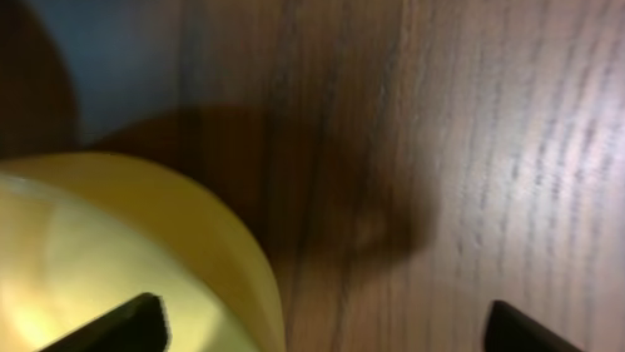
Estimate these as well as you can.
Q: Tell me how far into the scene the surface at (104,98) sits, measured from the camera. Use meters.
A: 0.112 meters
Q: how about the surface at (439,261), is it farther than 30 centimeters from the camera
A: no
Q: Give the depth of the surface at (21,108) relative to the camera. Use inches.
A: 4.6 inches
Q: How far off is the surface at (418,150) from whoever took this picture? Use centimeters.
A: 10.8 centimeters
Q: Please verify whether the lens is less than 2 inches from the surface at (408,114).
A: no
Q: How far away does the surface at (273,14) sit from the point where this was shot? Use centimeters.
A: 10.0 centimeters
